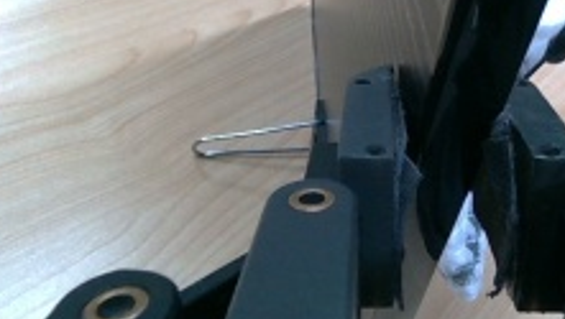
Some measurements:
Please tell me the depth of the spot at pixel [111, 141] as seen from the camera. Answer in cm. Approximately 30.9 centimeters.
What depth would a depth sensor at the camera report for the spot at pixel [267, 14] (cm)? Approximately 40.7 centimeters.
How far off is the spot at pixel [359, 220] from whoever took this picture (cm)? Approximately 7.6 centimeters.
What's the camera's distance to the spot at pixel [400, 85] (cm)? Approximately 9.9 centimeters.
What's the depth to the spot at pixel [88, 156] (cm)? Approximately 30.0 centimeters.
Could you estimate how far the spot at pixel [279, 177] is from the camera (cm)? Approximately 32.6 centimeters.
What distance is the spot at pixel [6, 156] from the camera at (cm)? Approximately 28.9 centimeters.
